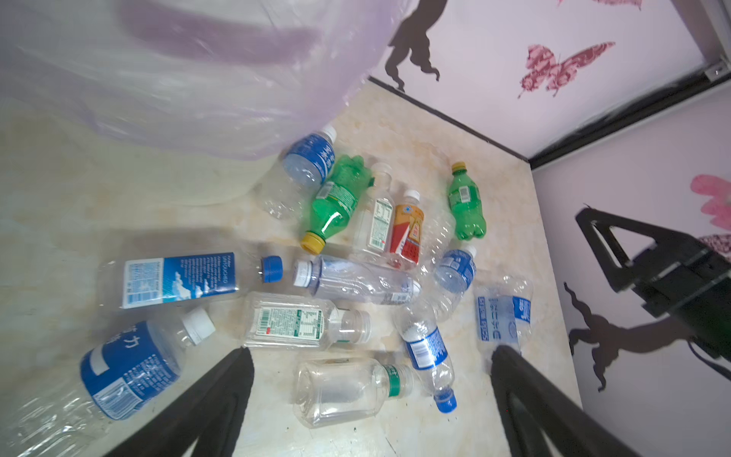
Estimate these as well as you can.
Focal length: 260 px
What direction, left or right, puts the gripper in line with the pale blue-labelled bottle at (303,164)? left
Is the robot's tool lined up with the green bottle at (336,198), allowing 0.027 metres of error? no
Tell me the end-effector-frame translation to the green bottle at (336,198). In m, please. 0.043 metres left / 0.051 metres down / 0.271 metres forward
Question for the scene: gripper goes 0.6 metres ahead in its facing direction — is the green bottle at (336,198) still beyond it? no
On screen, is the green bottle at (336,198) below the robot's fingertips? no
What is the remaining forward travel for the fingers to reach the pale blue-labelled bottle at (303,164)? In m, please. 0.283 metres
